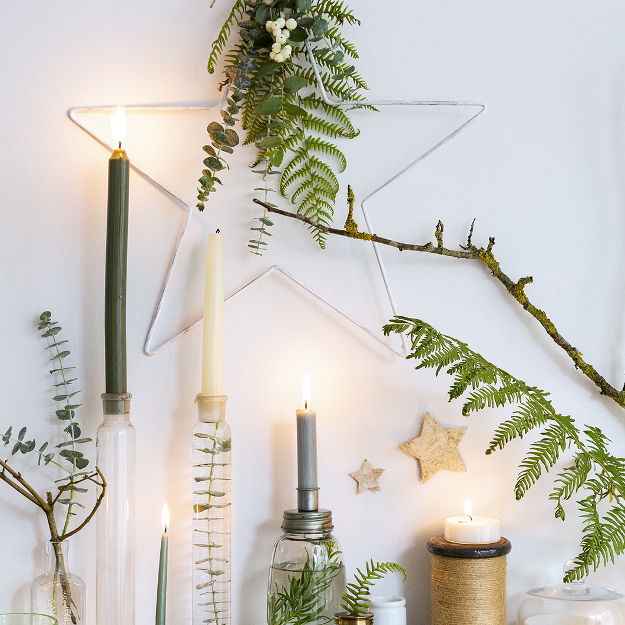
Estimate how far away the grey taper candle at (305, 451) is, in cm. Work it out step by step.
Endpoints: (306, 375), (308, 511)
Actual size ≈ 15.4 cm
Size in pixels = √((308 − 306)² + (511 − 375)²) = 136 px
Focal length ≈ 810 px
Depth = focal length × actual size / size in pixels = 810 × 15.4 / 136 = 91.7 cm
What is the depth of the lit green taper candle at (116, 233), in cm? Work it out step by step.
Endpoints: (120, 109), (114, 394)
Actual size ≈ 32.6 cm
Size in pixels = √((120 − 114)² + (394 − 109)²) = 285 px
Depth = focal length × actual size / size in pixels = 810 × 32.6 / 285 = 92.7 cm
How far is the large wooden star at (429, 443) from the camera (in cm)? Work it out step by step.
Endpoints: (426, 412), (426, 481)
Actual size ≈ 8.2 cm
Size in pixels = 481 − 412 = 69 px
Depth = focal length × actual size / size in pixels = 810 × 8.2 / 69 = 96.3 cm
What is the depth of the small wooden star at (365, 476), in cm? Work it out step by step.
Endpoints: (366, 458), (366, 489)
Actual size ≈ 3.7 cm
Size in pixels = 489 − 458 = 31 px
Depth = focal length × actual size / size in pixels = 810 × 3.7 / 31 = 96.7 cm
